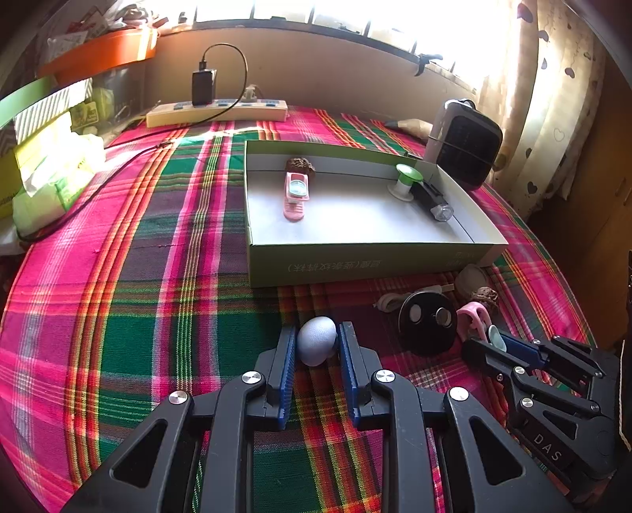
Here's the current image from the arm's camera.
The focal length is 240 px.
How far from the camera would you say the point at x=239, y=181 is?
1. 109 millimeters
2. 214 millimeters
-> 2
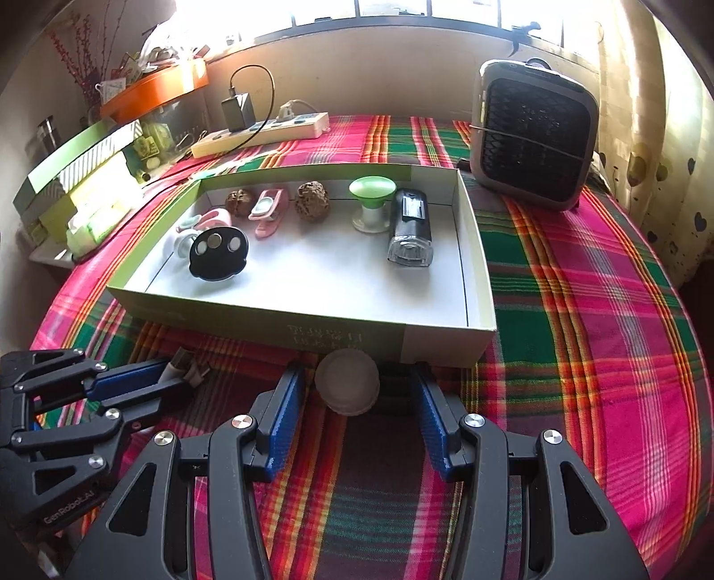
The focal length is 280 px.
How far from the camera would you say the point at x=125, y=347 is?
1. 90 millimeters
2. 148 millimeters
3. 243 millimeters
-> 2
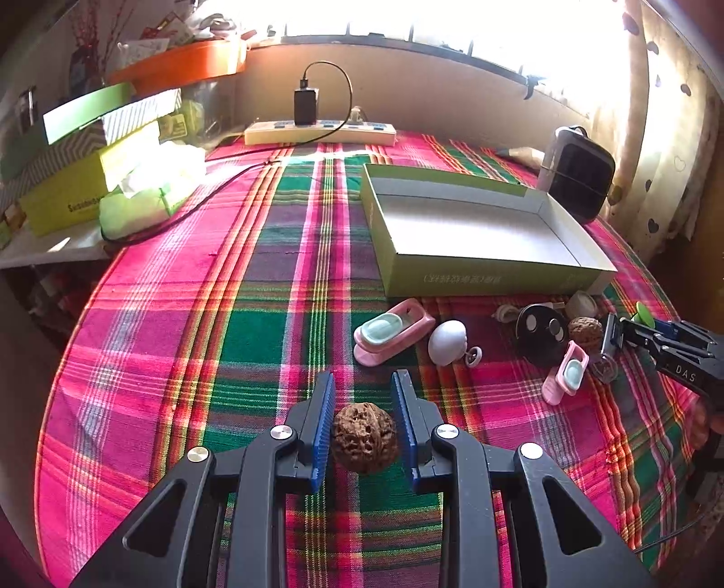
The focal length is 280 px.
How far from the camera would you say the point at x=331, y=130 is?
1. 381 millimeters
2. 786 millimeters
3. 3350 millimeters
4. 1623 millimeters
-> 1
